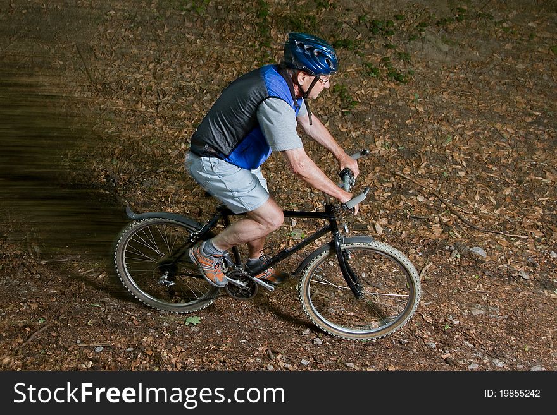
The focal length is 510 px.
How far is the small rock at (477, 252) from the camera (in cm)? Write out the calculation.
Edge pixels: (469, 248), (486, 256)
Actual size ≈ 20.3 cm
Size in pixels = √((486 − 469)² + (256 − 248)²) = 19 px
Depth = focal length × actual size / size in pixels = 510 × 20.3 / 19 = 544.9 cm
